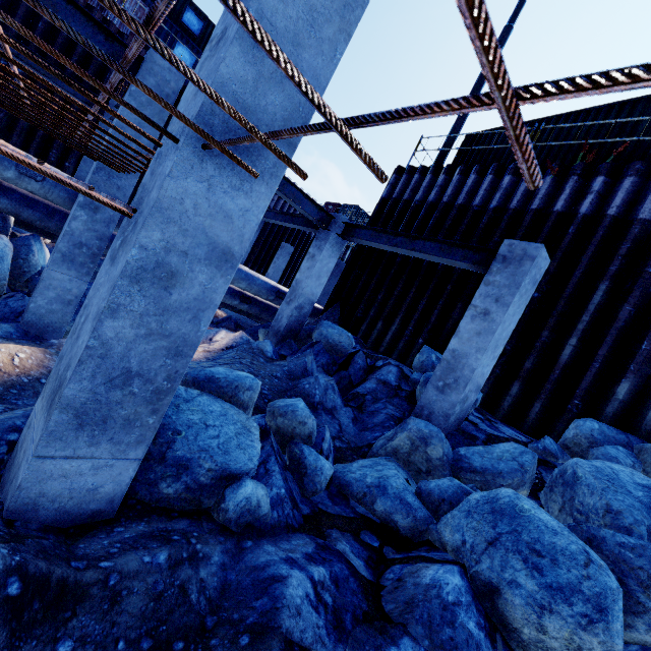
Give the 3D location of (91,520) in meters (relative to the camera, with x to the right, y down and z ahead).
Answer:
(-1.59, 1.32, 2.21)

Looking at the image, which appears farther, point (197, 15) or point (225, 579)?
point (197, 15)

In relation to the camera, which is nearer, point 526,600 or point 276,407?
point 526,600

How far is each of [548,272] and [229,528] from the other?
787 centimetres

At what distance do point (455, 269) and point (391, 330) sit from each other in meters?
2.41

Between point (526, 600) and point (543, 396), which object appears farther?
point (543, 396)

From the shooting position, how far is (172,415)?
2844mm

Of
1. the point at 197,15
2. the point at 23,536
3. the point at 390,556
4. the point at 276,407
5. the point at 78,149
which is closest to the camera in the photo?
the point at 23,536

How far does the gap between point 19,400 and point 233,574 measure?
2986mm

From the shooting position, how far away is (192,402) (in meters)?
3.09

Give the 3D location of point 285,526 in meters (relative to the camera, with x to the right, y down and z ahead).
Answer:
(-0.33, 1.67, 2.71)

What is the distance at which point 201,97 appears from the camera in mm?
1811

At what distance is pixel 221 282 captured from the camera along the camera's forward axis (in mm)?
2180

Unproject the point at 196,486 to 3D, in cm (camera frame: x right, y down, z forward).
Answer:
(-102, 128, 258)

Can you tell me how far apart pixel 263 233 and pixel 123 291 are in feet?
70.6

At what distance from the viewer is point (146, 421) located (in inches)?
86.7

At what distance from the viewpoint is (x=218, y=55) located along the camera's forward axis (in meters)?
1.86

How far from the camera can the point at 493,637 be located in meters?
2.08

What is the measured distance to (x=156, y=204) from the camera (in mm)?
1803

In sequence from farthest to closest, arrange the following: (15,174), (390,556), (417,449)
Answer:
(15,174), (417,449), (390,556)

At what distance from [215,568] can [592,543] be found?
2.87 m

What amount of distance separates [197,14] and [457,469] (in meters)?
23.6

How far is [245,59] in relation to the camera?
1.82m
